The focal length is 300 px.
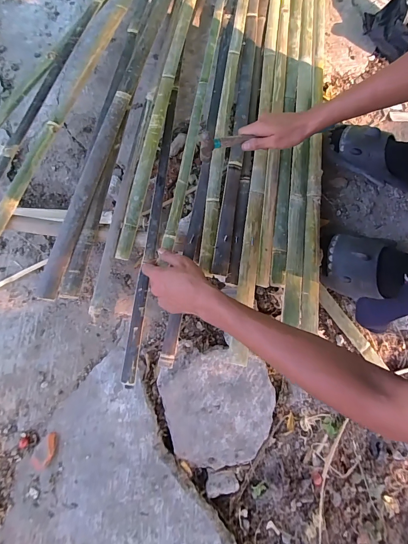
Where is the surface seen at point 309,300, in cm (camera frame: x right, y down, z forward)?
(20.7, 4.2, 59.0)

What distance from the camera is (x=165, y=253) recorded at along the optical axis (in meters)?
0.562

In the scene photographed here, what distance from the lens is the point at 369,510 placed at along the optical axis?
615 mm

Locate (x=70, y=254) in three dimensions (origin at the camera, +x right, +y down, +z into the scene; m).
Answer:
(-0.245, -0.048, 0.600)

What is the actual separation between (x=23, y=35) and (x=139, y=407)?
1.012m

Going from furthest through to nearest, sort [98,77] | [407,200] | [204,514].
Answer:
[98,77] > [407,200] > [204,514]

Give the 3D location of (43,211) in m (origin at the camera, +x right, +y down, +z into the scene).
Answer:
(-0.351, -0.150, 0.692)

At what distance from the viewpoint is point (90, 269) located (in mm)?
700

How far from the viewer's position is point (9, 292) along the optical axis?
0.717m

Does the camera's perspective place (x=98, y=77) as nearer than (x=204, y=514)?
No

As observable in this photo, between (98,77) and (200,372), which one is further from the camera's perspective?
(98,77)

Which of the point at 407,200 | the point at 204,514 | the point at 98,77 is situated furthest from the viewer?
the point at 98,77

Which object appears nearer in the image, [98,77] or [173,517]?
[173,517]

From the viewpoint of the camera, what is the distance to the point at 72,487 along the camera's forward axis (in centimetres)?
65.2

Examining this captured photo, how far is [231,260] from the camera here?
595 mm

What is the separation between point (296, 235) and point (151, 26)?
647 mm

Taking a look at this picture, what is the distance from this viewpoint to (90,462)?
2.134ft

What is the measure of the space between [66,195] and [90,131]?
0.171 meters

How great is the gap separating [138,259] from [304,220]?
0.370m

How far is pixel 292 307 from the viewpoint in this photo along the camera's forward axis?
599mm

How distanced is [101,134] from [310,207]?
473 mm

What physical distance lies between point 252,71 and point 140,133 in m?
0.322

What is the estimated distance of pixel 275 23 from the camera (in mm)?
674
